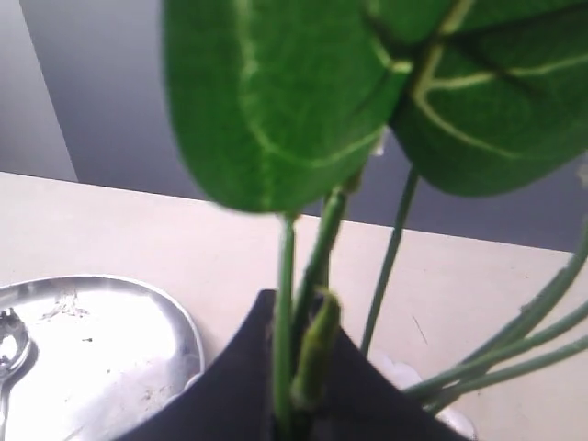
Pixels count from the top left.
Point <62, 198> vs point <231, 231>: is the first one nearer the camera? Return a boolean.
false
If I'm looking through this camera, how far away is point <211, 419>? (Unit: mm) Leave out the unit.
63
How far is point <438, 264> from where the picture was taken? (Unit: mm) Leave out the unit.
393
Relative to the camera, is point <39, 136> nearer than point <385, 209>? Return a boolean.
false
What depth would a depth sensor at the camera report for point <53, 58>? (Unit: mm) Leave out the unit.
969
